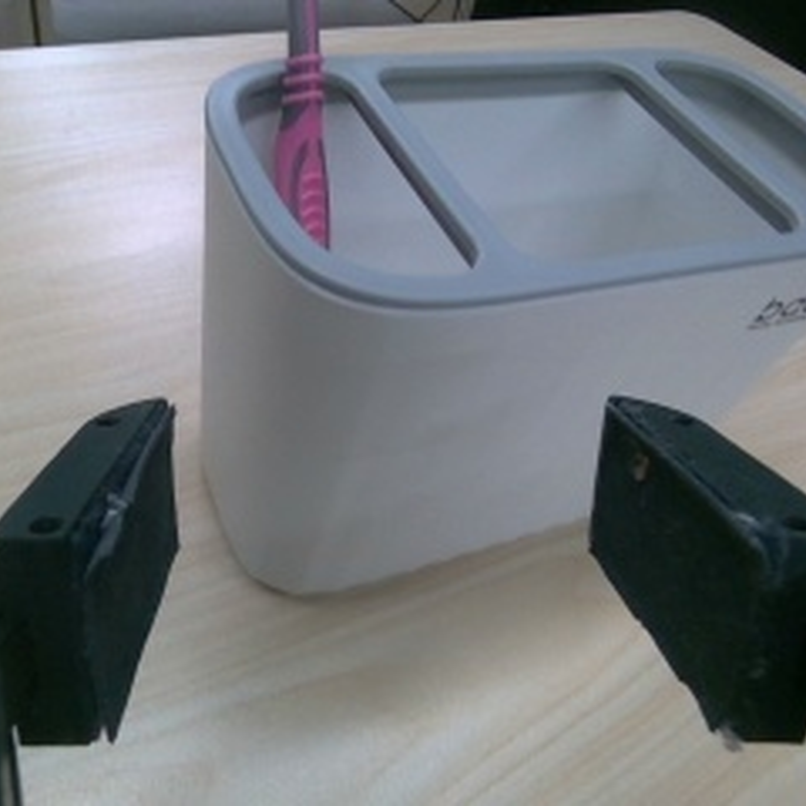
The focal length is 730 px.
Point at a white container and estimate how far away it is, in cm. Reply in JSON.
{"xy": [609, 216], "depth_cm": 22.1}
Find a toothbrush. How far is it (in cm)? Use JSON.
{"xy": [303, 189], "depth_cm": 14.9}
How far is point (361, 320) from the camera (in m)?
0.112
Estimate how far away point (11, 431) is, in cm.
21.8
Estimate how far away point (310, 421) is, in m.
0.136
